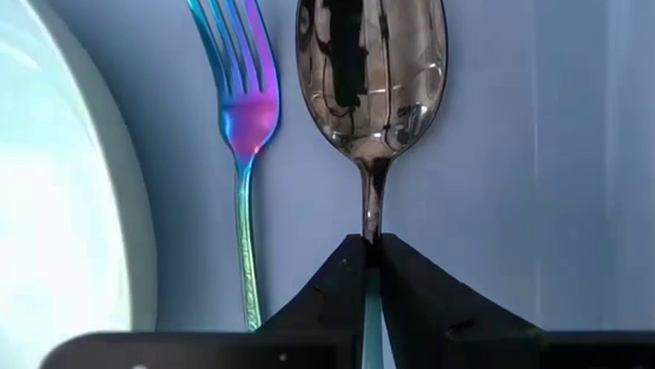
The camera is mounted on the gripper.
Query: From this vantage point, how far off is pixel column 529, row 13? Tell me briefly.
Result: Measured from the camera, pixel column 529, row 13 is 0.106m away.
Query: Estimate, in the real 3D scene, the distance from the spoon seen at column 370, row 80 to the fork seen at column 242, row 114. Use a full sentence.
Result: A straight line from the spoon seen at column 370, row 80 to the fork seen at column 242, row 114 would be 0.055m long.
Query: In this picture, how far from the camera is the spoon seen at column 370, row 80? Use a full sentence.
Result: The distance between the lens and the spoon seen at column 370, row 80 is 0.102m.
